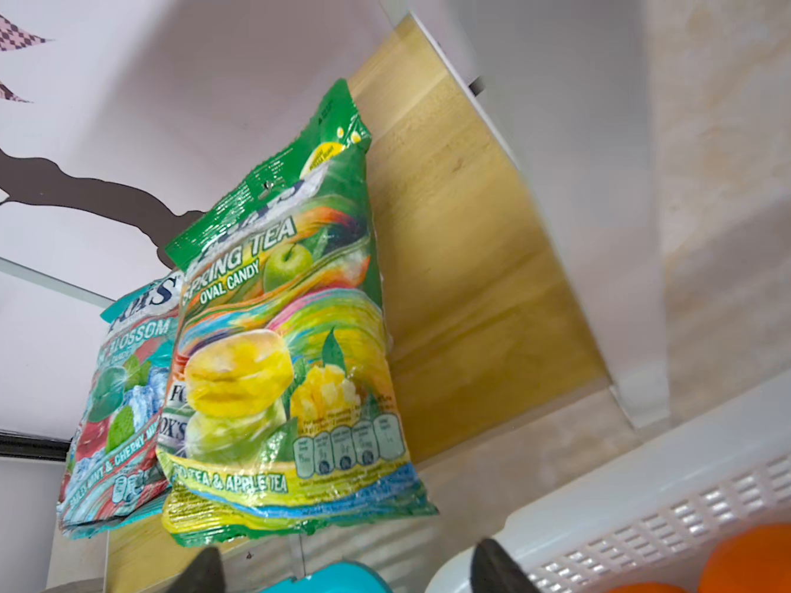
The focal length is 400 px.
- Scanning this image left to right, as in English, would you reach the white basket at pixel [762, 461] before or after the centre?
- After
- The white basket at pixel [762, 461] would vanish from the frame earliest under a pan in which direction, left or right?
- Left
